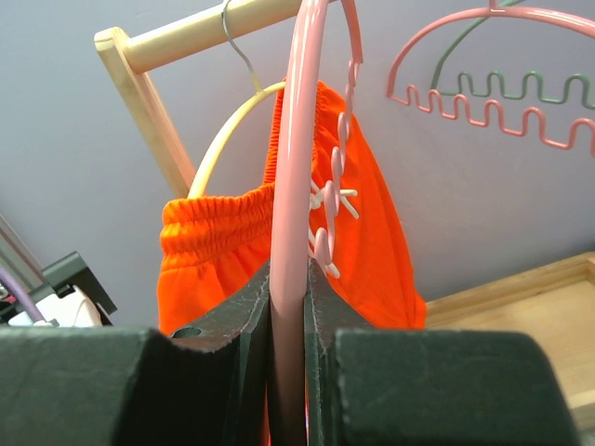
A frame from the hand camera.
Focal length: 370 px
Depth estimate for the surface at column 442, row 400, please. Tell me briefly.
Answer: Somewhere near 3.0 centimetres.
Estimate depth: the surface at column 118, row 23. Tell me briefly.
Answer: Roughly 51.0 centimetres.
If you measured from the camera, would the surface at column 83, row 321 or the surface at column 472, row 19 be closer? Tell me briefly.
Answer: The surface at column 83, row 321, I think.
